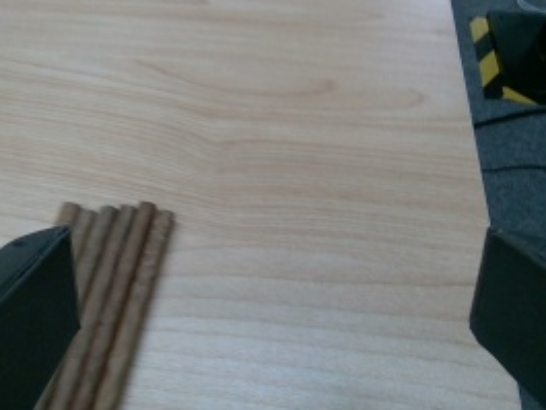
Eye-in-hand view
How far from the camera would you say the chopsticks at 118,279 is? Somewhere near 149 millimetres.
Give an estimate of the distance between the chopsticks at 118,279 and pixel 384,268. 95 millimetres or so.
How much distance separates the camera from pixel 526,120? Pixel 526,120 sits about 1133 millimetres away.
